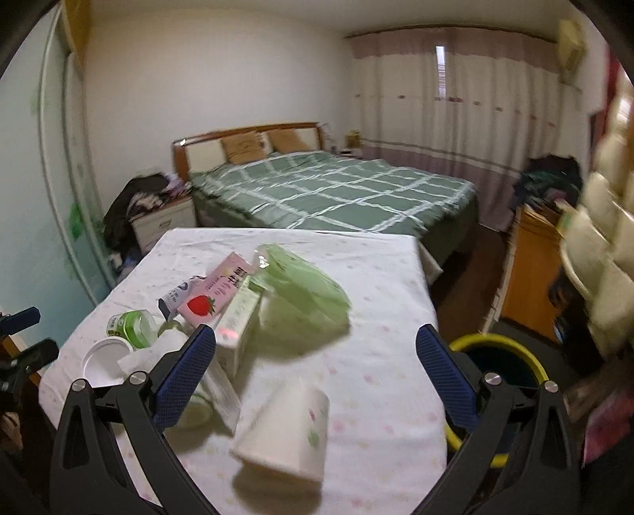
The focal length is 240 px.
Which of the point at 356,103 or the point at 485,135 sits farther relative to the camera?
the point at 356,103

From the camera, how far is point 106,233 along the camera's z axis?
1500 millimetres

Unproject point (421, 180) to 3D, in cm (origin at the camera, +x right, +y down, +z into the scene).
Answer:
(83.7, -61.4, 170.9)

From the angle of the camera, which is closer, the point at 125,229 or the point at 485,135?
the point at 125,229

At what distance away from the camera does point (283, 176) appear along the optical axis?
1950 millimetres

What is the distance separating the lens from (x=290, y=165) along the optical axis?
7.457ft

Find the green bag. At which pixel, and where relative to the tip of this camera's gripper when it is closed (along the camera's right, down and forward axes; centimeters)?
(305, 285), offset (-1.2, -0.5, 16.1)

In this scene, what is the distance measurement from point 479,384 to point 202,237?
0.595m

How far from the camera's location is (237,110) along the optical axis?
2.165 metres

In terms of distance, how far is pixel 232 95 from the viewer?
2.046m

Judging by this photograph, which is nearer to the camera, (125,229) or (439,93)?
(125,229)

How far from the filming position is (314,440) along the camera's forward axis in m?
0.152

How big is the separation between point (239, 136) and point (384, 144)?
1879 mm

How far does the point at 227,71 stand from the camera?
6.177 feet

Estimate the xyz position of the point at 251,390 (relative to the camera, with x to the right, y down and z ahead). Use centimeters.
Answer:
(-7.1, 14.7, 23.9)

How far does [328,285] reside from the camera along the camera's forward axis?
1.034ft

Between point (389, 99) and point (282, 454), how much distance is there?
3.481 metres

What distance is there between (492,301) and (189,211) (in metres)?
2.516
